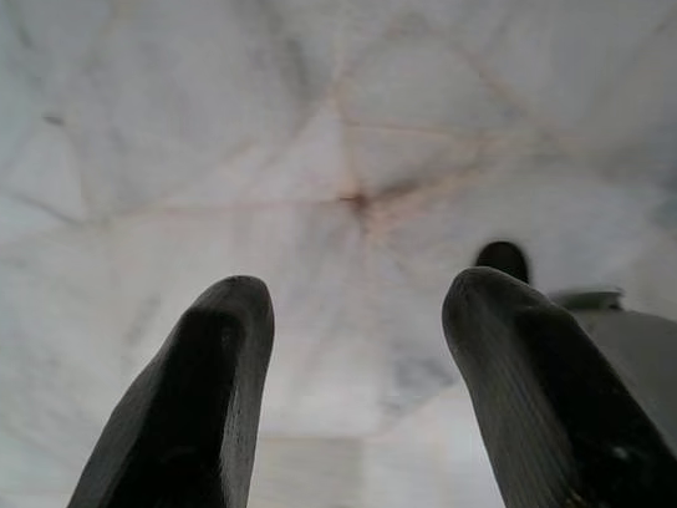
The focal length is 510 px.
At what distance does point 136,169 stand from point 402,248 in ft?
1.467

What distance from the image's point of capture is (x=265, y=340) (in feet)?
0.307

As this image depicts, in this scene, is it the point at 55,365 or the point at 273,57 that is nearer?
the point at 273,57

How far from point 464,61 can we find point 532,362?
63.6 cm

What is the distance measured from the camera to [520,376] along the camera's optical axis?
0.069 metres

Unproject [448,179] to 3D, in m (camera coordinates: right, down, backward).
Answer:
(0.139, -0.093, -0.647)

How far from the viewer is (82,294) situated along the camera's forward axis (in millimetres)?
823

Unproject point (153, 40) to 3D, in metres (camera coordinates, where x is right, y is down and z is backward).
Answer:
(-0.293, -0.338, -0.788)

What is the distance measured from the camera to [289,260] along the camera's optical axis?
2.288ft

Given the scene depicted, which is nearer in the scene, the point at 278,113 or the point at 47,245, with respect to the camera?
the point at 278,113

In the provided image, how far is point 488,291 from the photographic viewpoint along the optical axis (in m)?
0.089

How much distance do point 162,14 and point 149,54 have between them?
64 millimetres

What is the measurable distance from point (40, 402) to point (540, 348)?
97.0cm

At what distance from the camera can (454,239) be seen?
650 mm

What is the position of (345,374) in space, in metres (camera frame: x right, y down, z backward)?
(0.008, 0.165, -0.692)

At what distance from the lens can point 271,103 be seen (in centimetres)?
69.1

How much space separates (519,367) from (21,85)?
99.1 cm

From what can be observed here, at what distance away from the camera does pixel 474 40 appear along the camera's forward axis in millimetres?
632

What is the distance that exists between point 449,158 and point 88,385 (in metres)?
0.678

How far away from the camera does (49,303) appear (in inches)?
32.78
